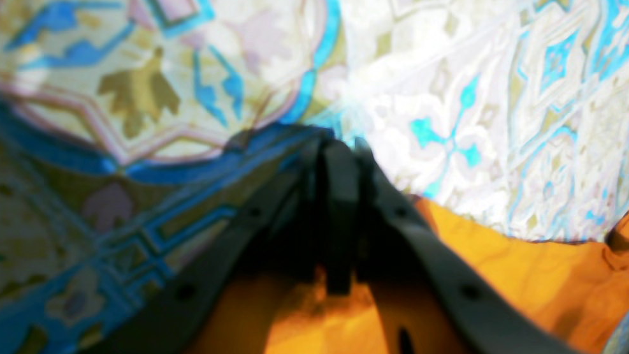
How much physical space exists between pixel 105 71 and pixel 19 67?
1.4 centimetres

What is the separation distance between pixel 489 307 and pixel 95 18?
0.096 metres

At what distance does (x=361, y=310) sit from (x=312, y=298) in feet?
0.088

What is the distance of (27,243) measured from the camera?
0.080 meters

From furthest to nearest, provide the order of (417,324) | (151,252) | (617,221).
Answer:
(617,221)
(151,252)
(417,324)

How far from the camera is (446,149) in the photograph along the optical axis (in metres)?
0.146

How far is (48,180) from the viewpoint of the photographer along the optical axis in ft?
0.259

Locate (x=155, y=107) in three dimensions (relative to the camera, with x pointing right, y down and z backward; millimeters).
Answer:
(-38, -16, -85)

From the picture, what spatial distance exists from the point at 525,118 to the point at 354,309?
130 millimetres

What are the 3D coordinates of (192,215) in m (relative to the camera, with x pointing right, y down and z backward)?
(-0.033, 0.011, -0.098)

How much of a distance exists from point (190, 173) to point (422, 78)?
0.086 m

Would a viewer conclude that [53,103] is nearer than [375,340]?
Yes

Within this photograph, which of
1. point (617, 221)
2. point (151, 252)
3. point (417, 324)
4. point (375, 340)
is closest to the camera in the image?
point (417, 324)

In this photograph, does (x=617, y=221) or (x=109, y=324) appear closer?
(x=109, y=324)

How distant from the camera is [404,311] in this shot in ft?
0.259

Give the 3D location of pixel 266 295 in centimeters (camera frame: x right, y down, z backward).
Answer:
(-1.2, 3.1, -9.0)

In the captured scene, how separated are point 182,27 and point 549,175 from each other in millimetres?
226

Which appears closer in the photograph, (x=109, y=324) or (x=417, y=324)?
(x=417, y=324)

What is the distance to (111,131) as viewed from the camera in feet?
0.271

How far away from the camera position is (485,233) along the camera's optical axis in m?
0.188

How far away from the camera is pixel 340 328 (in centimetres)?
13.7

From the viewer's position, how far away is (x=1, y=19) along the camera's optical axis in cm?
6.8

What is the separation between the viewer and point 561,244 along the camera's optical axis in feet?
0.847
